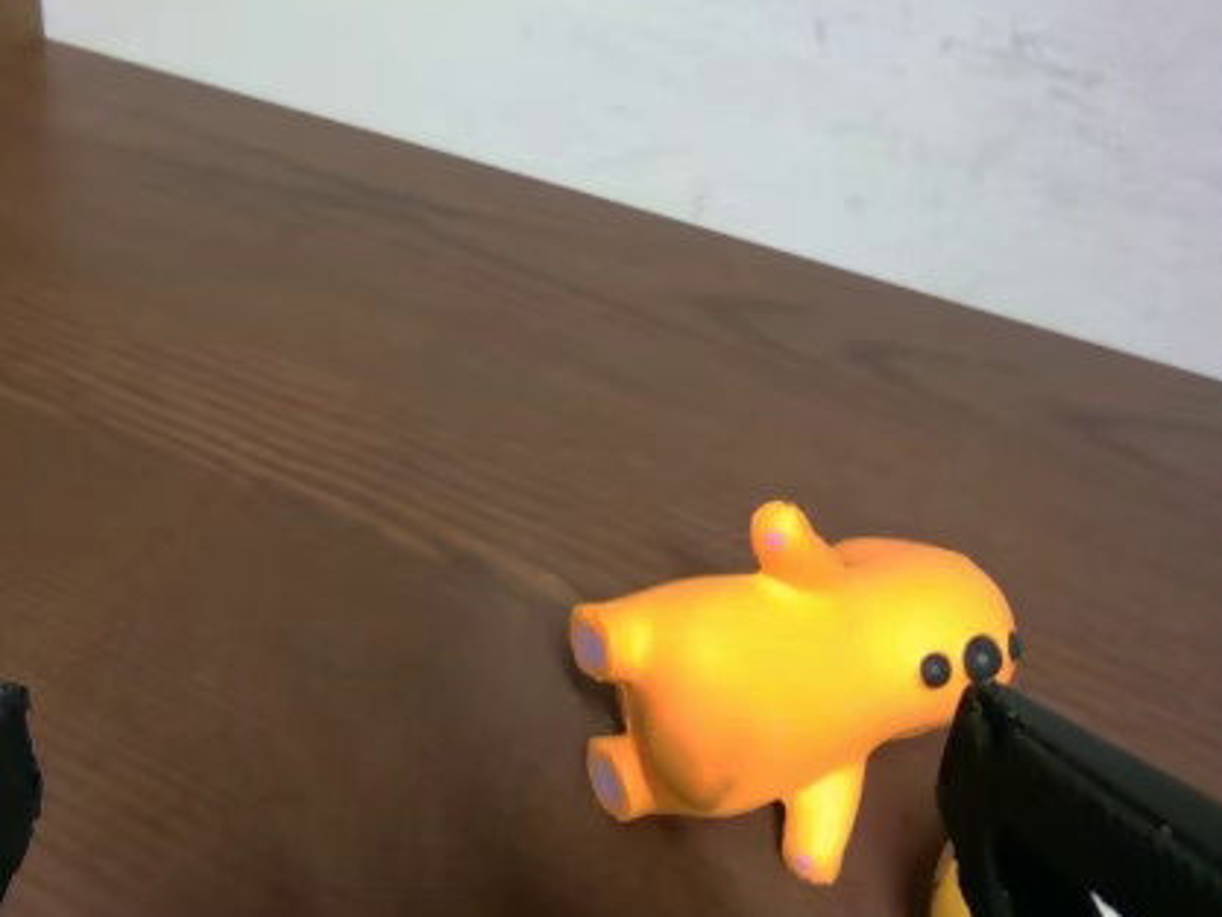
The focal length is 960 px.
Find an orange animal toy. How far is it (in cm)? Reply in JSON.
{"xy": [792, 692], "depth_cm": 24.4}
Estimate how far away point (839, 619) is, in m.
0.253
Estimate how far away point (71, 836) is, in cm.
24.2
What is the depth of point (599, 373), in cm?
45.5
